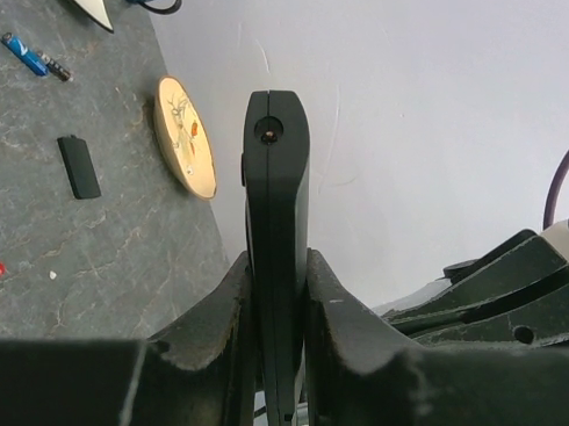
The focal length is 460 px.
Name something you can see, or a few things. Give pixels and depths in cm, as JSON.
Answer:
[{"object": "remote control", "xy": [278, 192], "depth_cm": 8.7}]

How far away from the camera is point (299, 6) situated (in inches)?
30.52

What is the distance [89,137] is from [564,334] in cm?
42.8

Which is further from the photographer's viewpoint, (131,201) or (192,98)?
(192,98)

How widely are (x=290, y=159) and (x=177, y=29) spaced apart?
795 mm

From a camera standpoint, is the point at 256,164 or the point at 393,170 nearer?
the point at 256,164

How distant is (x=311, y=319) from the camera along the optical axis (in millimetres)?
97

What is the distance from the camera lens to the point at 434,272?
2.701ft

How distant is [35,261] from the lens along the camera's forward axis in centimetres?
32.8

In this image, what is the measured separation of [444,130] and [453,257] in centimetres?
22.6

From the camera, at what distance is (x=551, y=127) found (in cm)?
76.8

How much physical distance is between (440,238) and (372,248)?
0.405 feet

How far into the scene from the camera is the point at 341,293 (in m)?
0.105

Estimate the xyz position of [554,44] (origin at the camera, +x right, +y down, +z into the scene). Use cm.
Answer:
(45.2, -28.2, 74.6)

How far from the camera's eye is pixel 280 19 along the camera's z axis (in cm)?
78.1

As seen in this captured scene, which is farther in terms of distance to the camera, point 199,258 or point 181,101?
point 181,101

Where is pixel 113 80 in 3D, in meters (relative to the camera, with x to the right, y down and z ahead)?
(-0.207, -0.160, 0.546)

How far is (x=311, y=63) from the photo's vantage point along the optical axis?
2.587ft
